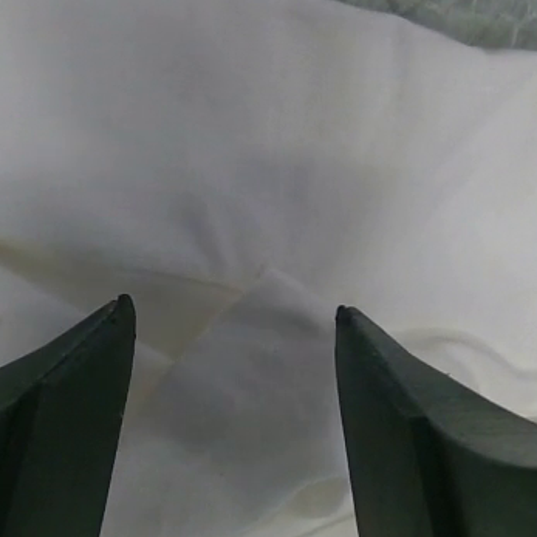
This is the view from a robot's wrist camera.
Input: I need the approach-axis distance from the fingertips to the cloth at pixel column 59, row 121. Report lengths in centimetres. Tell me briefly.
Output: 3.6 cm in the pointing direction.
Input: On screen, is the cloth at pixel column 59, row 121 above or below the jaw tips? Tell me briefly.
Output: In the picture, the cloth at pixel column 59, row 121 is above the jaw tips.
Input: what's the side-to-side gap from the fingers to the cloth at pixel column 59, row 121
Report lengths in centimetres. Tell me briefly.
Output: About 4.3 cm to the left.
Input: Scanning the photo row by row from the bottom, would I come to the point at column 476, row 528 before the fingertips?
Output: Yes.
